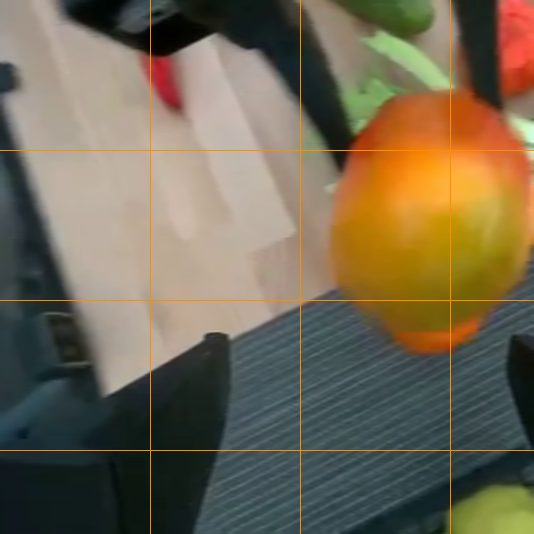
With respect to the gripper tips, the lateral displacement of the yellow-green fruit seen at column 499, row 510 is 9.8 centimeters right.
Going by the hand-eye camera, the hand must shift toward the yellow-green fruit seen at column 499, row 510 down.
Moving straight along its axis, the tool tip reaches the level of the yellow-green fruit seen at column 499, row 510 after 13.9 centimeters.
